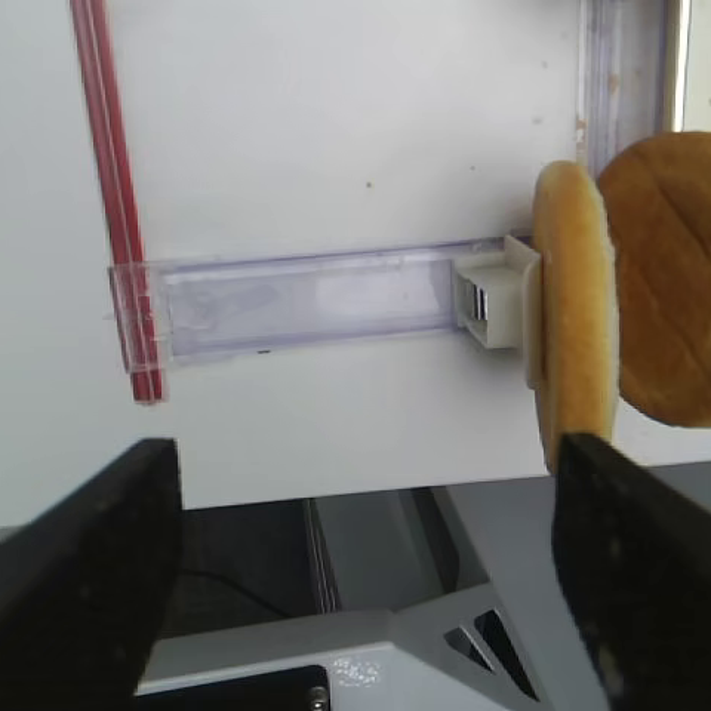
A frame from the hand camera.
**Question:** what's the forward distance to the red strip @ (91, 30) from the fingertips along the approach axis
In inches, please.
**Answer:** 5.8 in.

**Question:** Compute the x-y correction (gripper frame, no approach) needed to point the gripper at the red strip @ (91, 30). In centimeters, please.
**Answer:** Left: 8.6 cm, up: 7.1 cm.

